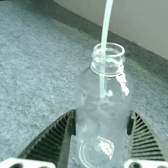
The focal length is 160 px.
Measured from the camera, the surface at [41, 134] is 3.8in away.
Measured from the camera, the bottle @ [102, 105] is 4.1in away.
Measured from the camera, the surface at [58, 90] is 11.3in away.
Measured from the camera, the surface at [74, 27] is 19.9in away.
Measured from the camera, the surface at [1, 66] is 12.4in away.
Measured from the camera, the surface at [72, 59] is 14.5in away.
